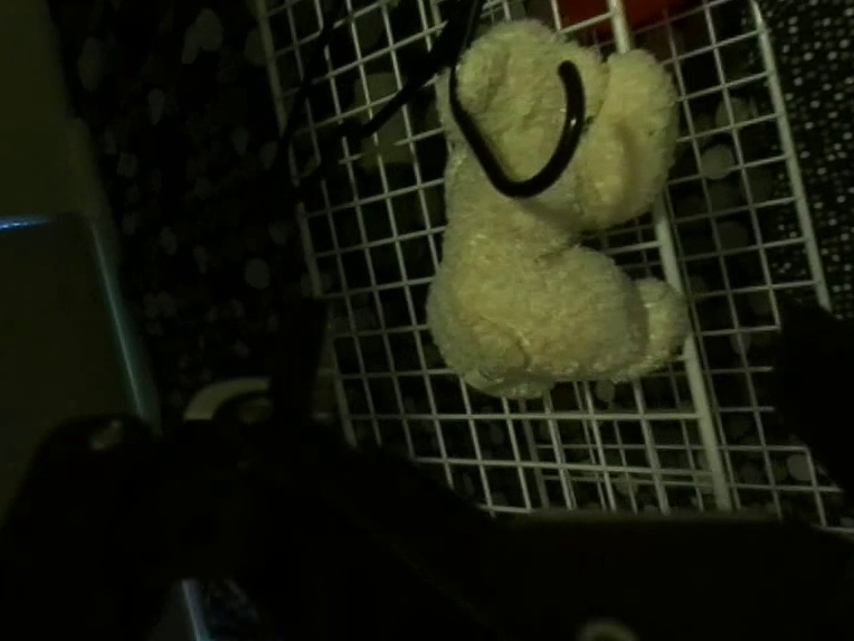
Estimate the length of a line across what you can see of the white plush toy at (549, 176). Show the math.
Real span ≈ 15.2 cm
Endpoints: (541, 24), (561, 381)
Apparent span = sqrt((561 - 541)^2 + (381 - 24)^2) = 358 px
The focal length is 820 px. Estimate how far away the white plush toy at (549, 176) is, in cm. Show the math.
Depth = focal length * real span / apparent span = 820 * 15.2 / 358 = 34.8 cm
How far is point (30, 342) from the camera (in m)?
1.248
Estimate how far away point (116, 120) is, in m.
1.280
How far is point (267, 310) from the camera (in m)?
1.093
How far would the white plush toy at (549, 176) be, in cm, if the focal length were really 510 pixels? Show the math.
Depth = focal length * real span / apparent span = 510 * 15.2 / 358 = 21.7 cm
